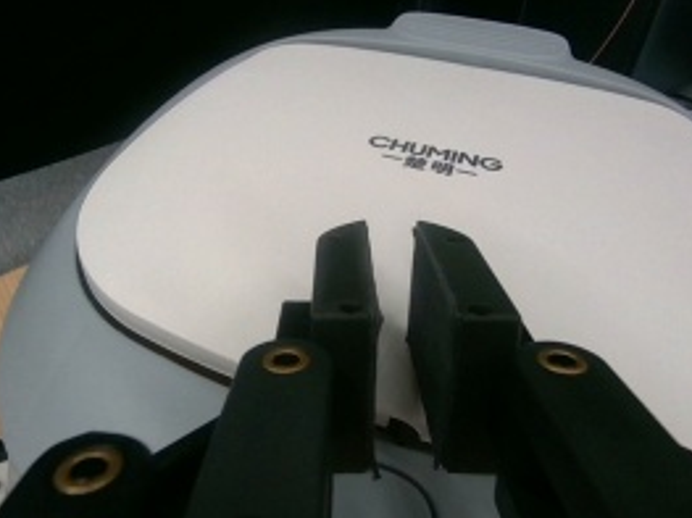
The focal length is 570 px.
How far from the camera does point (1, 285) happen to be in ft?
1.481

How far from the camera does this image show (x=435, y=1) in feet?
4.633

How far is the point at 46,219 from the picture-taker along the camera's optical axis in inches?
53.89

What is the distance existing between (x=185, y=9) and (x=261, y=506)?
1346 mm

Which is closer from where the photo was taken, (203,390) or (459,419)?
(459,419)

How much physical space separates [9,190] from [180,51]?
23.21 inches

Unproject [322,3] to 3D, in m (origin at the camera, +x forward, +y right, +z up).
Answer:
(1.447, -0.061, 0.654)

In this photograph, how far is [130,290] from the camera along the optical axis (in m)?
0.129

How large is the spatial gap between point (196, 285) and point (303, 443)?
6.2 centimetres

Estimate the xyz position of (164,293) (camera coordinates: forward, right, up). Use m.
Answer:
(0.114, -0.036, -0.007)

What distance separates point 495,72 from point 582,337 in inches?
4.88

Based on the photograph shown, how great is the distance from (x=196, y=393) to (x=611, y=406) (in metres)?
0.075

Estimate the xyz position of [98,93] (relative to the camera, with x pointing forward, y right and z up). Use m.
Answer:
(1.224, -0.540, 0.362)

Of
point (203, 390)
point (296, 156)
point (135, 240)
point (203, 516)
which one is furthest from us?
point (296, 156)

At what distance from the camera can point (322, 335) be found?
3.10 inches

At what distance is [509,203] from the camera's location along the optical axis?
16.4cm

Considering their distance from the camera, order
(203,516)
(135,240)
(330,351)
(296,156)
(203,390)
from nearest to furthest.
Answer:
1. (203,516)
2. (330,351)
3. (203,390)
4. (135,240)
5. (296,156)

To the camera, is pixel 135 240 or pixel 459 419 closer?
pixel 459 419

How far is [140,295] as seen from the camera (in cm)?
12.8

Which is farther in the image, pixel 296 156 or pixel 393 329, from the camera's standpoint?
pixel 296 156

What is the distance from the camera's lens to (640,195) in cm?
16.6

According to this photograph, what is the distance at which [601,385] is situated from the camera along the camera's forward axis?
7.0 cm

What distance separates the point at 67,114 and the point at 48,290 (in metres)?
1.244
